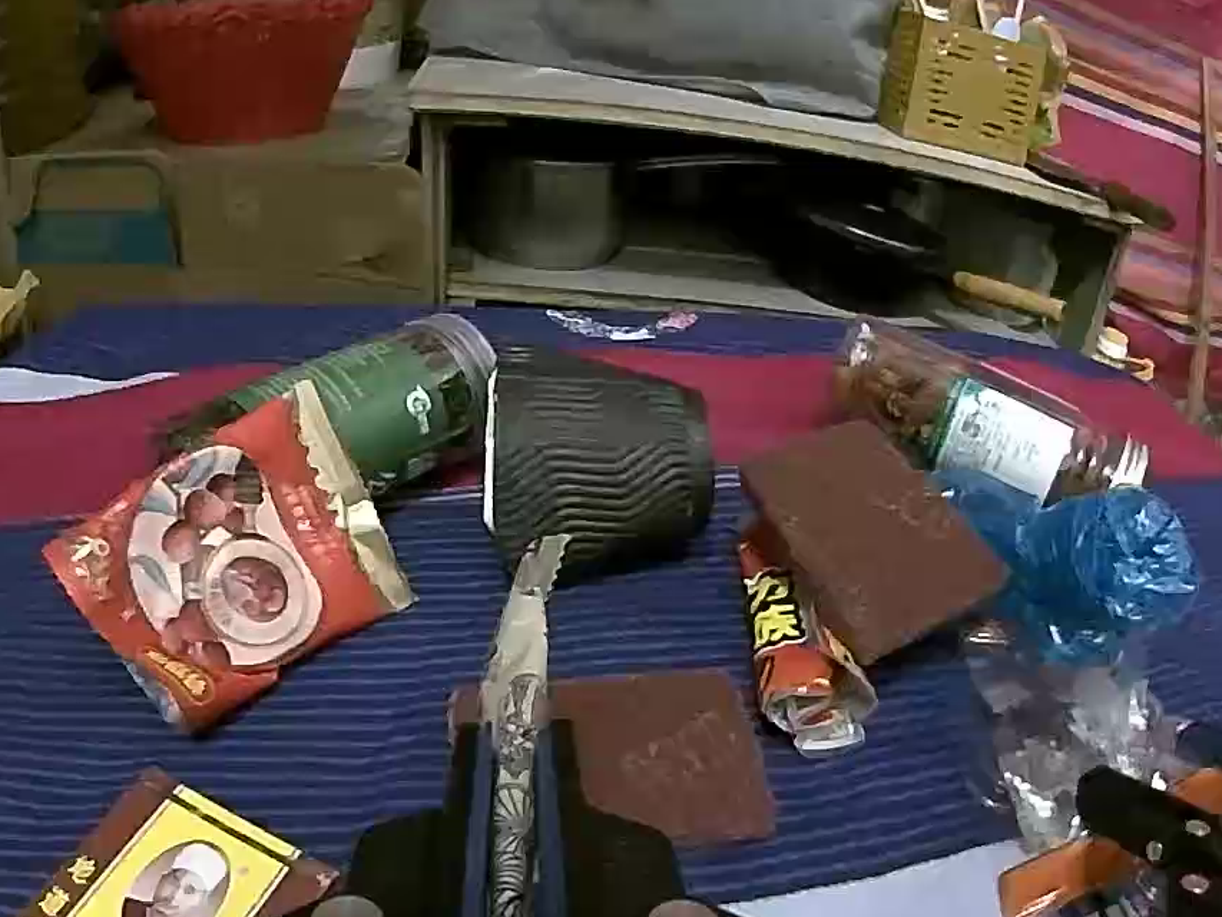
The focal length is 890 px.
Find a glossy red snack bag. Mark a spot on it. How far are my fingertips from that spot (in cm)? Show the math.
Where the fingertips would meet: pixel (510, 767), depth ≈ 13.1 cm
Glossy red snack bag: pixel (244, 556), depth ≈ 26.0 cm
Forward = object depth - fingertip depth = 26.0 - 13.1 = 12.9 cm
Right of the fingertips ≈ -8.0 cm
Down from the fingertips ≈ -2.9 cm
Straight-line distance = sqrt(forward^2 + right^2 + down^2) = sqrt(12.9^2 + (-8.0)^2 + (-2.9)^2) = 15.5 cm
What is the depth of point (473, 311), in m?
0.448
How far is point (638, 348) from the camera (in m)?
0.421
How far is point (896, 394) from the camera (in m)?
0.358
